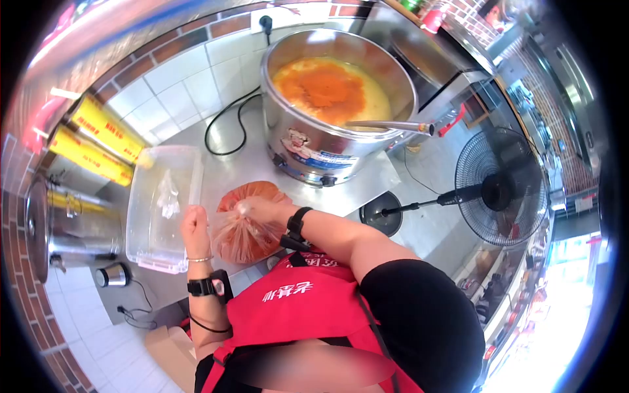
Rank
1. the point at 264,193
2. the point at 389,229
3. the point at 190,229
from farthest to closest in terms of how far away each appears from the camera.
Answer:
the point at 389,229 > the point at 264,193 > the point at 190,229

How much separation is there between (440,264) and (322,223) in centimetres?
179.8

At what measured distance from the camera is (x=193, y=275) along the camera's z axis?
0.345 meters

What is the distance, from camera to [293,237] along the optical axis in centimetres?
45.4

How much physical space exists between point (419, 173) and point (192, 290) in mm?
1971

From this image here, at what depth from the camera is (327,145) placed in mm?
558

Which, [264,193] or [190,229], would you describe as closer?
[190,229]

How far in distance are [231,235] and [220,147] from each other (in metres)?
0.358

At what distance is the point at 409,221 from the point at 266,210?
1.530 metres

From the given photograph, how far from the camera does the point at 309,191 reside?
1102 millimetres

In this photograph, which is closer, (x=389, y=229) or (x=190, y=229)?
(x=190, y=229)

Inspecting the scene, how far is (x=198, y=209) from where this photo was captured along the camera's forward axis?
0.367 meters

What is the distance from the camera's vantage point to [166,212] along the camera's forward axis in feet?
1.971

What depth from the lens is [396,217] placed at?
1.556 m

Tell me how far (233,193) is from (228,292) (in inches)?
13.00

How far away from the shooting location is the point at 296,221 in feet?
1.412

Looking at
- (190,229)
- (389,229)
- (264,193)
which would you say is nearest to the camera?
(190,229)

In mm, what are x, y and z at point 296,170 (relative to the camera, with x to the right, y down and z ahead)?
(-35, -96, 651)

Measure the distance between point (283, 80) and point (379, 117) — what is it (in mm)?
321

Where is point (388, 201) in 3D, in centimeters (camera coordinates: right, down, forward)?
(64.0, 0.6, 150.6)

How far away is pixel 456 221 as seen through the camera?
1.635m

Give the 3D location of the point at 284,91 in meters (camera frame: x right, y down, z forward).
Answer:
(-0.066, -0.318, 0.526)
